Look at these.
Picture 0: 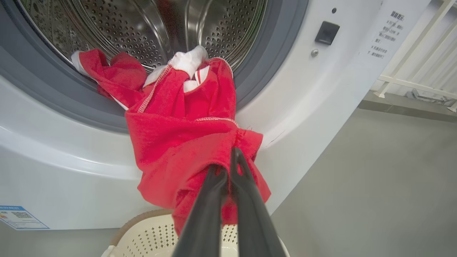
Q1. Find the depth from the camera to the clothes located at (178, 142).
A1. 17.9 centimetres

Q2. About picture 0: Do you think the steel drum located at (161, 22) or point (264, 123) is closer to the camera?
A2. point (264, 123)

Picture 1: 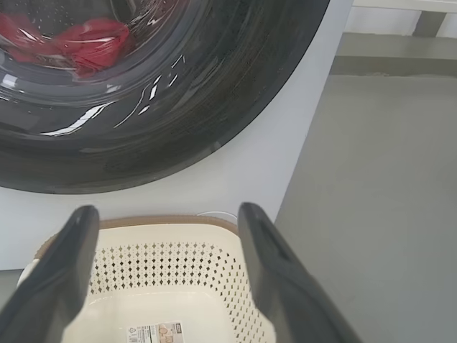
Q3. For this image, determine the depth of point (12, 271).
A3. 53.1 centimetres

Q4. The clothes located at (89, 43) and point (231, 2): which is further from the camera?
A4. the clothes located at (89, 43)

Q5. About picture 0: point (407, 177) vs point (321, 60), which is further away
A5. point (407, 177)

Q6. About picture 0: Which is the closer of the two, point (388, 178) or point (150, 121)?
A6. point (150, 121)

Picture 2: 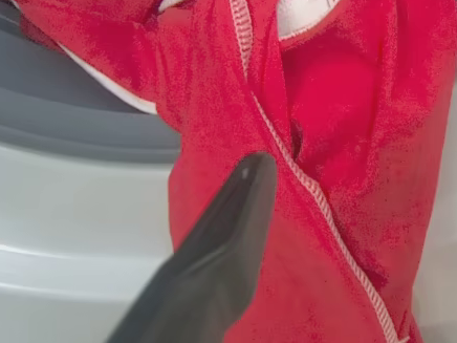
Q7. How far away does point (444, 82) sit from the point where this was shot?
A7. 16.5 centimetres

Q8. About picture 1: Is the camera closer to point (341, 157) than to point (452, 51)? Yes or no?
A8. yes

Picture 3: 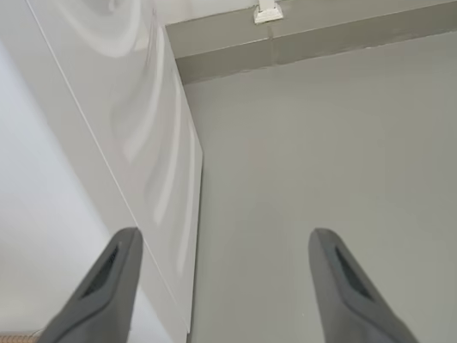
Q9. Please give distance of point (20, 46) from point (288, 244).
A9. 44.4 centimetres

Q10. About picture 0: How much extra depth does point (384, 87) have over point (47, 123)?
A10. 108.0 centimetres

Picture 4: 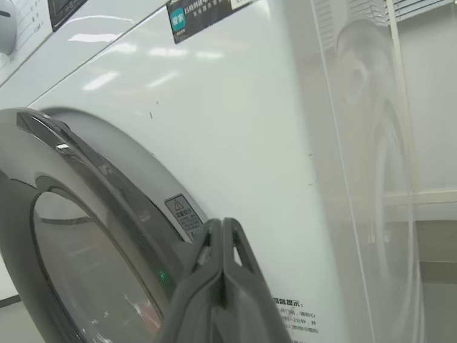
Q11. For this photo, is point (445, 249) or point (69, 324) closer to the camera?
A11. point (69, 324)

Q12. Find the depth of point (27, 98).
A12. 28.0 centimetres

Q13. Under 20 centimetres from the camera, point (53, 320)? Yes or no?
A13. no

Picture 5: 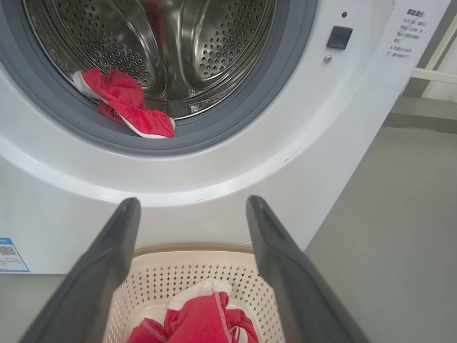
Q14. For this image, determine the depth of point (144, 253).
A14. 42.4 centimetres

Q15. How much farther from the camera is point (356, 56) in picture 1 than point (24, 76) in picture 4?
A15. 98.4 centimetres

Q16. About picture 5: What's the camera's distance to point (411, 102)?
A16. 135.4 centimetres

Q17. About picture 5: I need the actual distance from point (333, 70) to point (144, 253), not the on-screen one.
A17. 37.2 centimetres

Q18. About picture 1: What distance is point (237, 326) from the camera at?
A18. 50.8 centimetres

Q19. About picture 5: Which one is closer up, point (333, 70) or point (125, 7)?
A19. point (333, 70)

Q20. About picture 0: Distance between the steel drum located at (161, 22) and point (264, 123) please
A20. 35.9 centimetres

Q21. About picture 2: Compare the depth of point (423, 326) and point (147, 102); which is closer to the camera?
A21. point (147, 102)

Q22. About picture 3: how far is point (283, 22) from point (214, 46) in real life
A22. 17.8 centimetres

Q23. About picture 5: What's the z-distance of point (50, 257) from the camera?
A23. 43.6 centimetres

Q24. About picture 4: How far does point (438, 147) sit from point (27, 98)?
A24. 94.3 centimetres

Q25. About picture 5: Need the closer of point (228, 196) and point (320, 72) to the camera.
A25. point (320, 72)

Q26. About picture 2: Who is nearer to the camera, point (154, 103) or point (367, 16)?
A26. point (367, 16)

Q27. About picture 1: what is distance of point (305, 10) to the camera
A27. 29.8 centimetres

